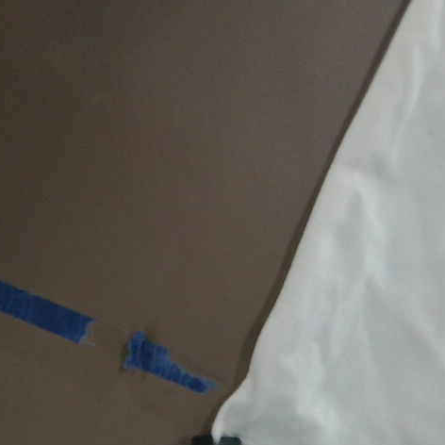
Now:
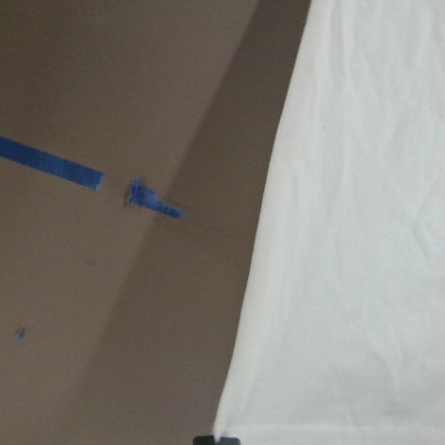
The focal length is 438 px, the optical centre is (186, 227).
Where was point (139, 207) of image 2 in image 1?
[143, 374]
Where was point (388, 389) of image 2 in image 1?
out of view
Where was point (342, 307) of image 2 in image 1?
out of view
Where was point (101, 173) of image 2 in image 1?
[88, 320]
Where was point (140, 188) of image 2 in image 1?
[146, 343]
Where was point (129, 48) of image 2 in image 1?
[139, 139]
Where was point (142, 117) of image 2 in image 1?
[154, 238]
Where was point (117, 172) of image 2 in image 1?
[112, 318]
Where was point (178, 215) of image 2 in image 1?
[203, 388]
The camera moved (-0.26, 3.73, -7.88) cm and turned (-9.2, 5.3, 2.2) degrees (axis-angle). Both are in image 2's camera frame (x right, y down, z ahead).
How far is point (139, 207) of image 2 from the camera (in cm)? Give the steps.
Same point in image 1: (143, 374)
Lens distortion: small
Corrected for the turn = (143, 374) rotated by (9.2, -5.3, -2.2) degrees = (108, 303)
Shift in y = 303 - 207 = 96 px
Pixels from centre = 303 - 227 = 76 px
Depth = (focal length * move down - pixels from centre * move ahead) / shift = (438 * 3.73 - 76 * (-7.88)) / 96 = (1633.74 - (-598.88)) / 96 = 2232.62 / 96 = 23.3 cm
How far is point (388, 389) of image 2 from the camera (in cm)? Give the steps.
Same point in image 1: out of view, so can't triangulate
Depth: about 25.9 cm
